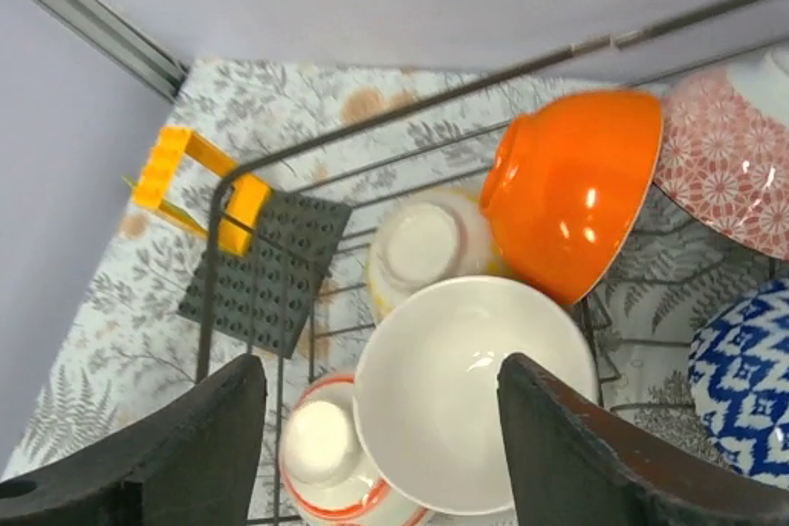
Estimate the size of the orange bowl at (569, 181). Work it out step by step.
True size ≈ 10.0 cm
Edge pixels: (521, 279), (610, 91)
Size in pixels = √((610 − 521)² + (279 − 91)²) = 208 px
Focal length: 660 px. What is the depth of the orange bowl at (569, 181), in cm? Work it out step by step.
Depth = focal length × true size / size in pixels = 660 × 10.0 / 208 = 31.7 cm
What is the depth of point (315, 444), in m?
0.363
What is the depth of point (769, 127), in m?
0.271
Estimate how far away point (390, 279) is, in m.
0.385
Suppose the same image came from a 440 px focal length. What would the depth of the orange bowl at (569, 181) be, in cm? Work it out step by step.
Depth = focal length × true size / size in pixels = 440 × 10.0 / 208 = 21.2 cm
